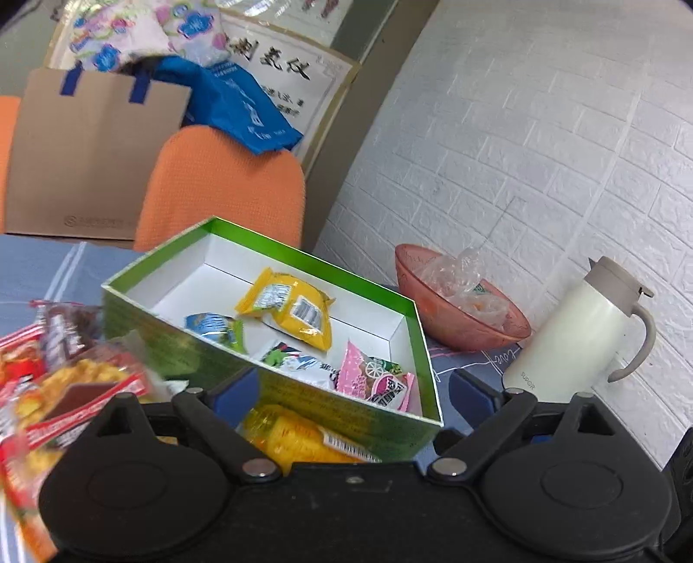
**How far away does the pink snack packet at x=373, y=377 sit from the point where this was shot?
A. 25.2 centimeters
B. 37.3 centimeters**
A

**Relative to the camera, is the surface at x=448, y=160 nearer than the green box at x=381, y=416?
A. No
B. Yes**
A

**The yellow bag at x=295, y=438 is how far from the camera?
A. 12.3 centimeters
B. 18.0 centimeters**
B

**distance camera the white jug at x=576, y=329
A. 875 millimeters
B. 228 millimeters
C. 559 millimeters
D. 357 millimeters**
D

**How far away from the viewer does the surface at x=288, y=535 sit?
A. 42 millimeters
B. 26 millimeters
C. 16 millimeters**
A

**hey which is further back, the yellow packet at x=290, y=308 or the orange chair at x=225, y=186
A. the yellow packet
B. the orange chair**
B

